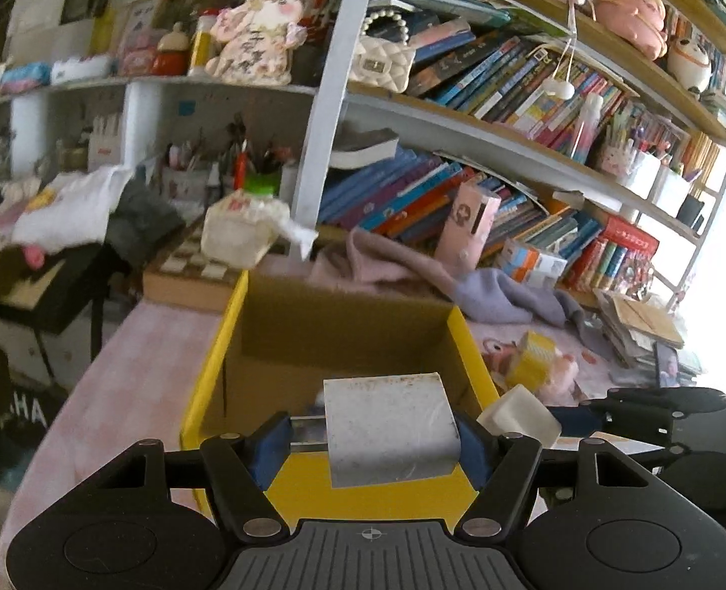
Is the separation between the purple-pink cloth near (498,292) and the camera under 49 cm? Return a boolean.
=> False
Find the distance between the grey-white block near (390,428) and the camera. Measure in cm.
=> Approximately 12.2 cm
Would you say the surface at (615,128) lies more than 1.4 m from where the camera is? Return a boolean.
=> False
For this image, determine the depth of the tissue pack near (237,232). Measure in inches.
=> Approximately 18.9 in
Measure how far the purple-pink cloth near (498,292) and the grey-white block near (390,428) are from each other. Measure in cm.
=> Approximately 56.0 cm
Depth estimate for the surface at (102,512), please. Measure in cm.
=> Approximately 5.2 cm
